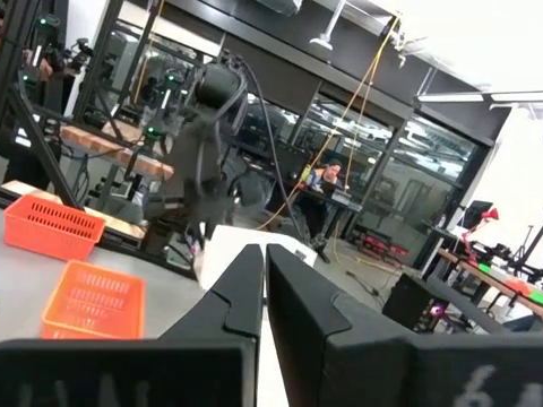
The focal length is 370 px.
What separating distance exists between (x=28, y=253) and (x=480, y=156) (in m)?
4.20

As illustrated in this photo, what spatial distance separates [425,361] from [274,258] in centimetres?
5.8

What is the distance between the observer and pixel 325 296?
74 millimetres

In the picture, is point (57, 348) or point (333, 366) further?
point (333, 366)

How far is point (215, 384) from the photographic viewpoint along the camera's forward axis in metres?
0.03

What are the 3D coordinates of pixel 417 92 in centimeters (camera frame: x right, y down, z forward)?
(137.4, -106.1, 362.5)

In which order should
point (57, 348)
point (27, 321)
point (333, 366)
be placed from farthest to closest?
point (27, 321) > point (333, 366) > point (57, 348)

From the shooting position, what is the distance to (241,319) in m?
0.06

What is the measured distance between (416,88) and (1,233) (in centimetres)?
376.0

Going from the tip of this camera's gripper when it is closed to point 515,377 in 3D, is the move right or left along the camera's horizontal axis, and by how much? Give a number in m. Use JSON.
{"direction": "right", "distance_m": 0.025}

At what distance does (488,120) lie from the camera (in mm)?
3886

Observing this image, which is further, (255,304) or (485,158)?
(485,158)

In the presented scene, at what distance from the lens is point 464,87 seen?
3796mm

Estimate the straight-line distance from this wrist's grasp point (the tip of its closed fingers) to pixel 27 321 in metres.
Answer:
0.39

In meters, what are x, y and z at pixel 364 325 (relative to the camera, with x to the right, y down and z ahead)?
(0.015, 0.021, 0.064)

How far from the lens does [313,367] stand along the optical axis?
6.6 centimetres

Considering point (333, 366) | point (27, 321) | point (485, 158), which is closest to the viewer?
point (333, 366)

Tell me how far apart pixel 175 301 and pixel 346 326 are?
515mm

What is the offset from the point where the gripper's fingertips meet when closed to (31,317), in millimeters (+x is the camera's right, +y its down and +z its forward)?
(-266, 110, 267)

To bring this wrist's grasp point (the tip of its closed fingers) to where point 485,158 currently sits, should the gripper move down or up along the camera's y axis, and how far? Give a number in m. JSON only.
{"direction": "up", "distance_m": 0.461}

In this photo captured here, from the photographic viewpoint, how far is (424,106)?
12.038 feet

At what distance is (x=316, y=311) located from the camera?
6.8cm

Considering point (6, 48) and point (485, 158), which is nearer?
point (6, 48)

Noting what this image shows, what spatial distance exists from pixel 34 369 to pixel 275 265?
6.2 centimetres

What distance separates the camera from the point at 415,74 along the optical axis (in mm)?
3556

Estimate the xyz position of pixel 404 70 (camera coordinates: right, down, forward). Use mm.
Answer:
(1212, -1230, 3508)

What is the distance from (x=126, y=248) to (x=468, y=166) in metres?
4.00
